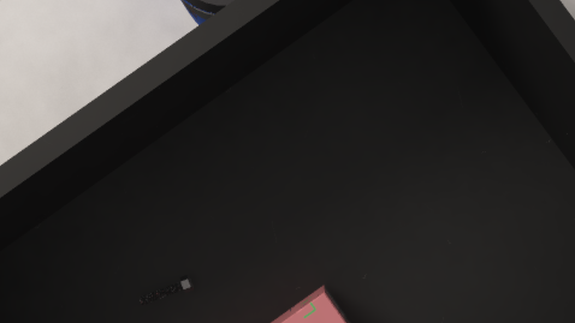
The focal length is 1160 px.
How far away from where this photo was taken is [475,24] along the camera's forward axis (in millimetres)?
743

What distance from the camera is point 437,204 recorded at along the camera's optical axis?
0.760 meters

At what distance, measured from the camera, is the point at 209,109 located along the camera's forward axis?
0.767 metres

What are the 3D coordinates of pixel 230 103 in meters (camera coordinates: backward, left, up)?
(-0.767, 0.037, 0.038)

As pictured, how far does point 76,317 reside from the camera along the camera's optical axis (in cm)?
76.3

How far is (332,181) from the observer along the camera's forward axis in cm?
76.3

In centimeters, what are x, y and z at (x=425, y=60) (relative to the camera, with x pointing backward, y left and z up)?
(-76.5, -9.1, 6.7)

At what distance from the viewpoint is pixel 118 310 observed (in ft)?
2.502

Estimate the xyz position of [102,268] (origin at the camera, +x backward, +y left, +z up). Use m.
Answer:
(-0.764, 0.119, -0.069)

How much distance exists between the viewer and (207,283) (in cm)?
76.2

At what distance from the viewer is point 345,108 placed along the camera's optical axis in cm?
76.5

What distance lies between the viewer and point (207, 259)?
2.502 feet
